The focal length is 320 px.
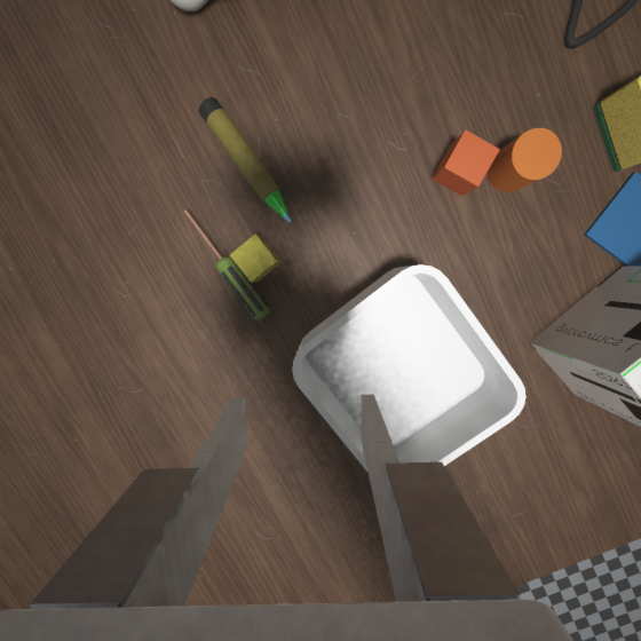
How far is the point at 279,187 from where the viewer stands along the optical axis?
0.272 metres

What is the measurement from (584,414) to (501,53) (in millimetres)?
320

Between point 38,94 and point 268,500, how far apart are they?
41.5cm

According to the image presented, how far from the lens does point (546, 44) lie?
252 mm

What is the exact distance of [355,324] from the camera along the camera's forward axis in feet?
0.934

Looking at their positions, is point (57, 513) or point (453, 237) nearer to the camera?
point (453, 237)

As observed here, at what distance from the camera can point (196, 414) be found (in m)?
0.304

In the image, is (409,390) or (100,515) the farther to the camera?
(100,515)

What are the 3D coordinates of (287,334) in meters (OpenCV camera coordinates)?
(-0.030, 0.013, 0.291)

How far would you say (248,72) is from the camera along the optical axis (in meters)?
0.260

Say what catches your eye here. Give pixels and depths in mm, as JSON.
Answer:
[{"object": "block", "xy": [465, 164], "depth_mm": 238}, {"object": "bin", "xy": [410, 369], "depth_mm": 289}, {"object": "cube", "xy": [255, 258], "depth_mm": 254}, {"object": "tile", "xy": [620, 223], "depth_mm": 266}, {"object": "marker", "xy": [243, 155], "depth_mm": 252}, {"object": "cylinder", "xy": [525, 160], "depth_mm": 230}]

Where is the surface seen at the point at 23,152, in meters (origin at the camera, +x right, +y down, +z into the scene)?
(-0.256, -0.145, 0.274)

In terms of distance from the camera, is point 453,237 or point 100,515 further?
point 100,515

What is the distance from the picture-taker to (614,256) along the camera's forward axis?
0.273 m

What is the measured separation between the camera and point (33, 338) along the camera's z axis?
0.976 ft

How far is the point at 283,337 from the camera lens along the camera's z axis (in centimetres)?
29.1

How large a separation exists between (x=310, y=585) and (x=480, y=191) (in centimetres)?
41.3

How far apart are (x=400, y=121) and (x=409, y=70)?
0.128 feet
